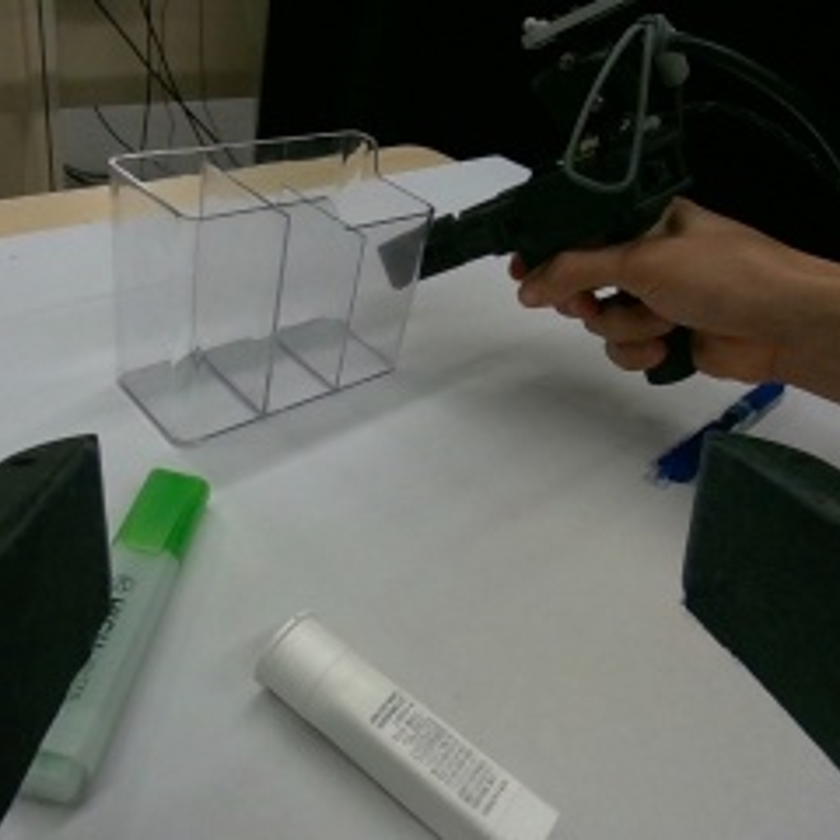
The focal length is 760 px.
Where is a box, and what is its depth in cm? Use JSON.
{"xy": [271, 236], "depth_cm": 27.6}
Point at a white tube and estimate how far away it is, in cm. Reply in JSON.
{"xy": [435, 771], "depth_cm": 19.6}
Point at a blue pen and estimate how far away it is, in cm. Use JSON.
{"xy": [677, 463], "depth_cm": 34.6}
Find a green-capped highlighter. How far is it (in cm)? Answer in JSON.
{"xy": [162, 519], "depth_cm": 26.2}
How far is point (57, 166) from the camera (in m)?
1.727
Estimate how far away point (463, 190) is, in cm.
60.7
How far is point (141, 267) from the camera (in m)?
0.273
